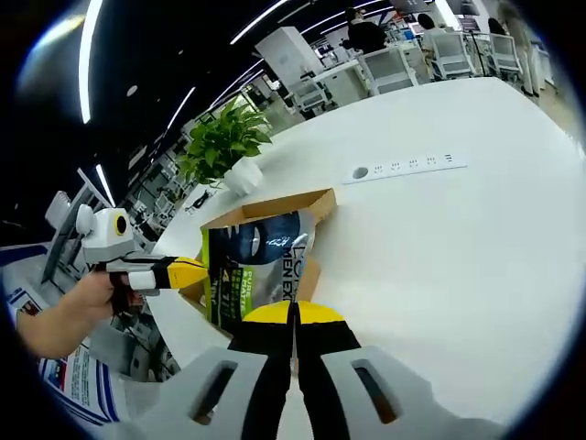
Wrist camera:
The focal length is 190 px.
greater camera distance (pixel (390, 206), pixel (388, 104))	pixel (388, 104)
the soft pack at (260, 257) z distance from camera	17 centimetres
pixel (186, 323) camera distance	43 centimetres
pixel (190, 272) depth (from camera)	19 centimetres
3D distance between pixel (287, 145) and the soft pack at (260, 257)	79 centimetres
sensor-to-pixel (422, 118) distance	42 centimetres
